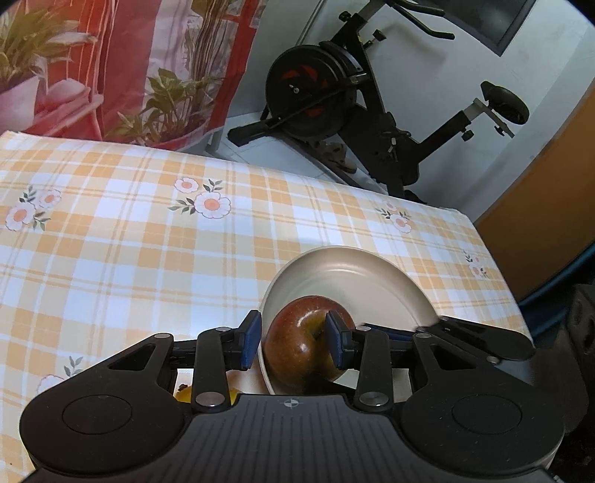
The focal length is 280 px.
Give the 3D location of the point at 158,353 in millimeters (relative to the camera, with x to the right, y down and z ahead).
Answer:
(-44, 34, 81)

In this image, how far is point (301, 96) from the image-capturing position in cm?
112.8

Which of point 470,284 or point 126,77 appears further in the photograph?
point 126,77

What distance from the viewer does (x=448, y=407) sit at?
0.167 ft

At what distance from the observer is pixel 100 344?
15.9 cm

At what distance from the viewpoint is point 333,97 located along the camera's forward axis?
3.466 feet

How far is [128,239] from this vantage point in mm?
218

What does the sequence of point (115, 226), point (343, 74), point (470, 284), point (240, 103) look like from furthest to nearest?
point (240, 103) → point (343, 74) → point (470, 284) → point (115, 226)

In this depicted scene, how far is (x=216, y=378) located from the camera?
0.071 m

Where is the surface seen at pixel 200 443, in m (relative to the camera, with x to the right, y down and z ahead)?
(-0.018, 0.039, 0.044)

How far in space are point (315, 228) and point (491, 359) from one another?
8.91 inches

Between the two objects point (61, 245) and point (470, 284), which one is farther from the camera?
point (470, 284)

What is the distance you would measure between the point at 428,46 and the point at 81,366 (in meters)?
1.509

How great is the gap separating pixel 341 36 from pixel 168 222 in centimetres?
113.7

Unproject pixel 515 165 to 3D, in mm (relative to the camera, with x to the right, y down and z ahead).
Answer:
(1007, -387, 900)

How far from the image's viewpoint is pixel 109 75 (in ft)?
1.213

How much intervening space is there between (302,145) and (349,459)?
1427mm

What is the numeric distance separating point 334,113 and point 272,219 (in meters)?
1.005

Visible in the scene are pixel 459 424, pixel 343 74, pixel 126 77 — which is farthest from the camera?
pixel 343 74

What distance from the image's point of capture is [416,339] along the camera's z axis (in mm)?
95

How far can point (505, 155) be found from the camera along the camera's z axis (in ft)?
3.134

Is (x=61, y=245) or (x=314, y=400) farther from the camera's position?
(x=61, y=245)

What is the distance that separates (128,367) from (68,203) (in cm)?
23.0
